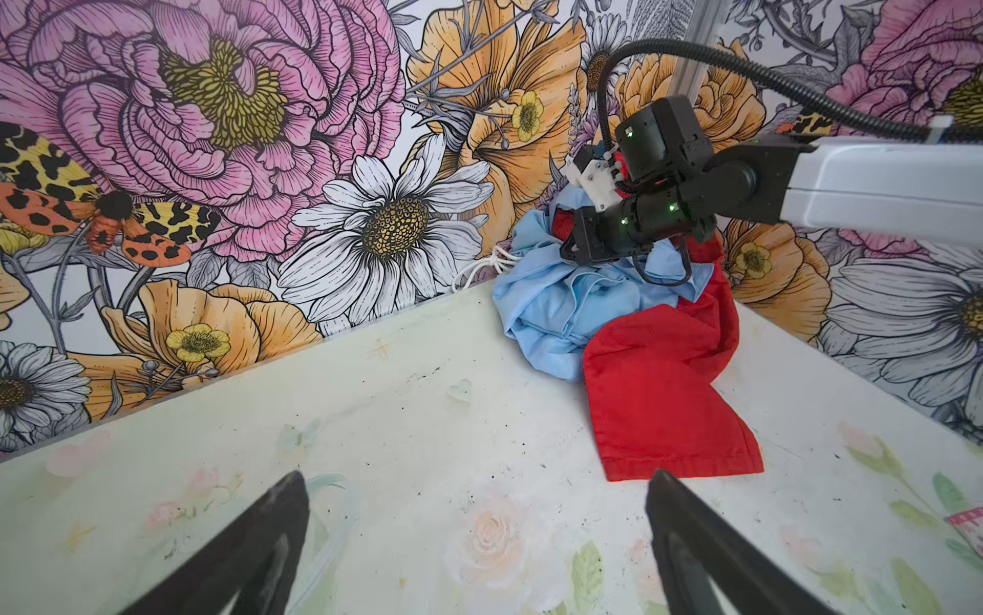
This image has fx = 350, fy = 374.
forward reach from the fingertips to the meshy light-blue cloth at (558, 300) = 36.6 centimeters
range to the red garment at (657, 357) from gripper tips = 41.7 centimeters
the meshy light-blue cloth offset left or right of the jaws = 11.4 centimeters to the right
